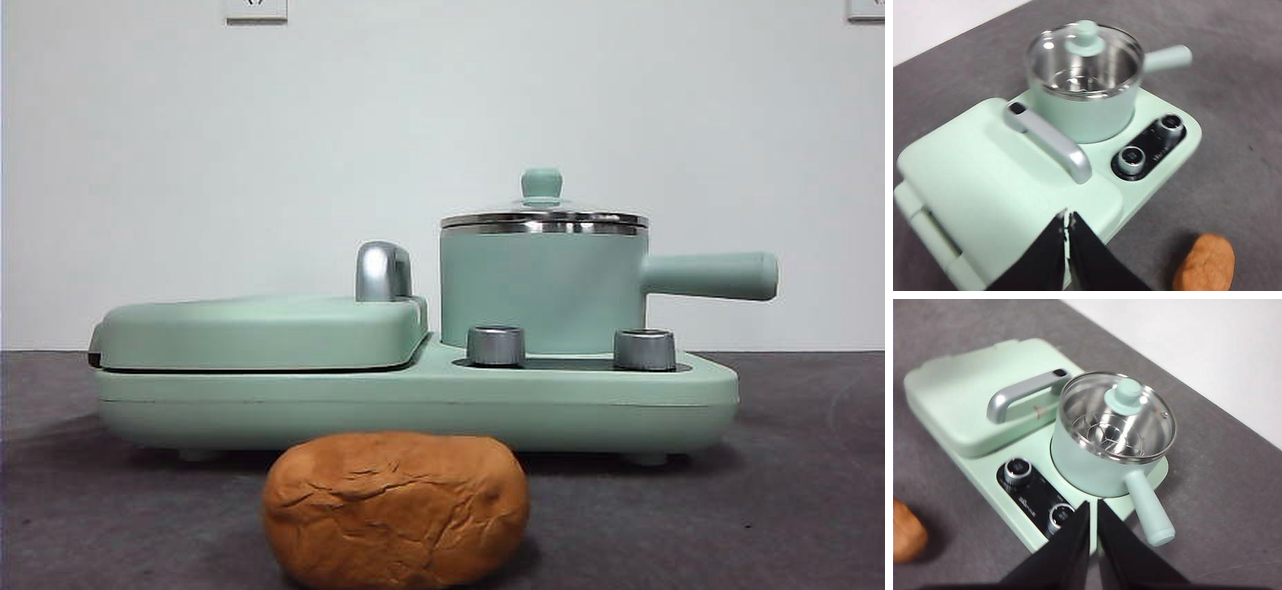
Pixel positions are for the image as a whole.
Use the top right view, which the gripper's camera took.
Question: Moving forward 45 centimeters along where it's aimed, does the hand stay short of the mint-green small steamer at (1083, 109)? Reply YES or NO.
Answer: NO

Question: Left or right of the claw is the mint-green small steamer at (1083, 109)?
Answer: From what I can see, right.

